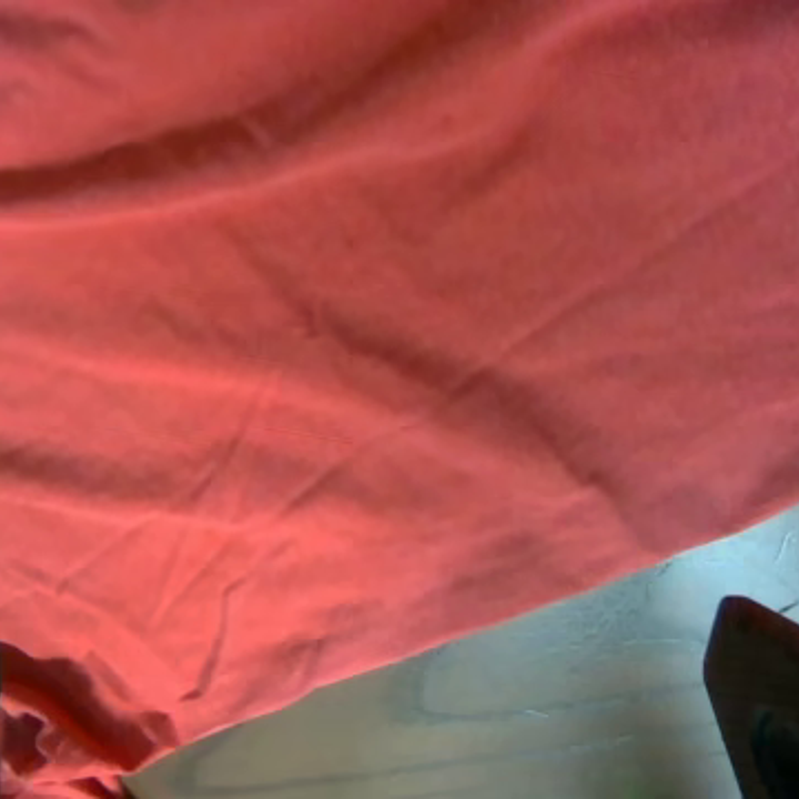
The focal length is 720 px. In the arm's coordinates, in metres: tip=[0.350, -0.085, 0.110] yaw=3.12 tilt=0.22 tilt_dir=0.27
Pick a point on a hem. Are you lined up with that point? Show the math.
Hem: pixel (531, 593)
Going straight down, the gripper lands at: (441, 320)
Error right in the picture: about 0.036 m
Error up in the picture: about -0.096 m
Picture right, in the arm's axes = (cos(yaw), sin(yaw)) = (cos(3.12), sin(3.12)) = (-1.000, 0.022)
Picture up, in the arm's axes = (-sin(yaw), cos(yaw)) = (-0.022, -1.000)
Move = error right * picture right + error up * picture up = 0.036 * (-1.000, 0.022) + (-0.096) * (-0.022, -1.000) = (-0.034, 0.097) m
Goal = tip + move = (0.350, -0.085) + (-0.034, 0.097) = (0.316, 0.012) m
Length of the move = sqrt((-0.034)^2 + 0.097^2) = 0.103 m
Lined up (within 0.02 m)? 0.103 >= 0.02, so no
